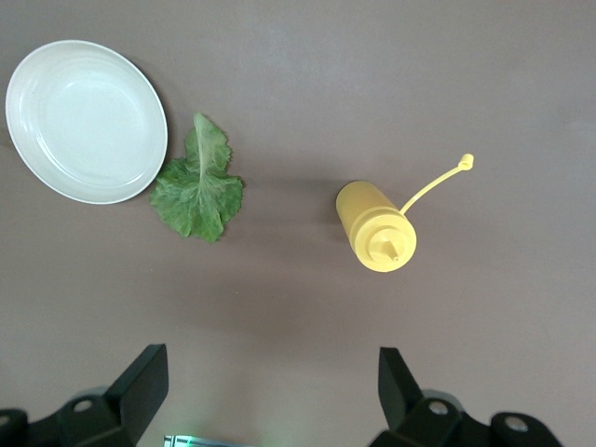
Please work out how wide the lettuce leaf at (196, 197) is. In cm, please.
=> About 11.3 centimetres
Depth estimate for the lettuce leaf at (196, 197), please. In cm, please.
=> About 48.8 centimetres
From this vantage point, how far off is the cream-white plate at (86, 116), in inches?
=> About 18.3 inches
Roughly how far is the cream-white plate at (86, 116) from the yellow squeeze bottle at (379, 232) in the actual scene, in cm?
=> About 40.2 centimetres
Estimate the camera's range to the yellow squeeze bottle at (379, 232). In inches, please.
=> About 13.6 inches
